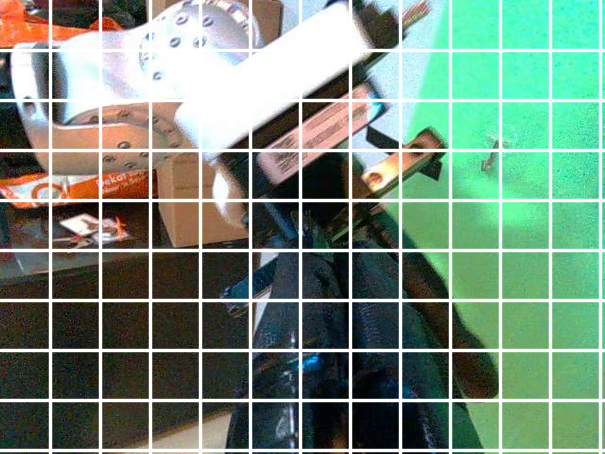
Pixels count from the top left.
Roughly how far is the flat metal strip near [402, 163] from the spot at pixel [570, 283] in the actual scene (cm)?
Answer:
19.0 centimetres.
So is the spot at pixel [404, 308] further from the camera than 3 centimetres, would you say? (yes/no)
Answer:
Yes.
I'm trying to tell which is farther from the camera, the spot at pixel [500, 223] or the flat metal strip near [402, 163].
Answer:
The spot at pixel [500, 223].
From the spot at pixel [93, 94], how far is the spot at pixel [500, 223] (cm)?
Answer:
27.8 centimetres.
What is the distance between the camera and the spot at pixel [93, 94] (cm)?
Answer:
16.8 centimetres.
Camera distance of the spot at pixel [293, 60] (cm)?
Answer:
8.6 centimetres.
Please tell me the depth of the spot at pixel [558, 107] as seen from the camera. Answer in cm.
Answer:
24.7 centimetres.
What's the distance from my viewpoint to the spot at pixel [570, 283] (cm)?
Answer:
25.1 centimetres.
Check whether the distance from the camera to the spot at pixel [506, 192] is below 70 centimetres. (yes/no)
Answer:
Yes.
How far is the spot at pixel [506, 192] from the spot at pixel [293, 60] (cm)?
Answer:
25.1 centimetres.
